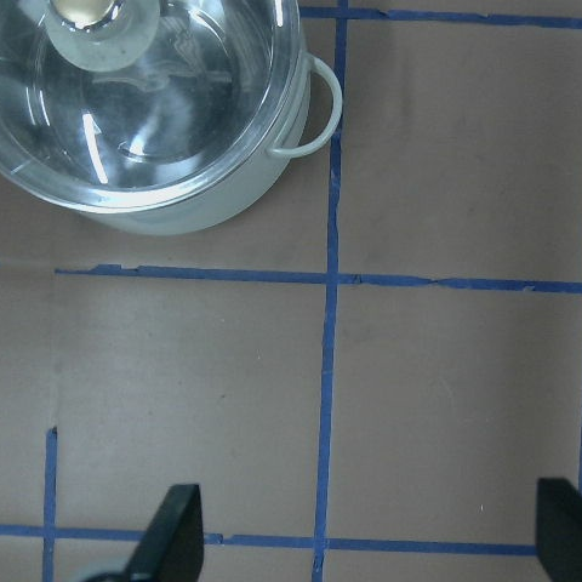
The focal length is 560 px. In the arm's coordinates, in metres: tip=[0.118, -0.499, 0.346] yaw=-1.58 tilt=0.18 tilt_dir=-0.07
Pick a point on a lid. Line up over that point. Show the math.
Lid: pixel (117, 97)
Spot straight below the gripper: (336, 381)
Gap right in the picture ≈ -0.170 m
Gap up in the picture ≈ 0.234 m
Picture right, in the arm's axes = (cos(yaw), sin(yaw)) = (cos(-1.58), sin(-1.58)) = (-0.009, -1.000)
Picture up, in the arm's axes = (-sin(yaw), cos(yaw)) = (1.000, -0.009)
Move = gap right * picture right + gap up * picture up = -0.170 * (-0.009, -1.000) + 0.234 * (1.000, -0.009) = (0.236, 0.168) m
New position = tip + move = (0.118, -0.499) + (0.236, 0.168) = (0.354, -0.331) m
Length of the move = sqrt(0.236^2 + 0.168^2) = 0.290 m
Lined up to begin with (within 0.02 m)? 0.290 >= 0.02, so no
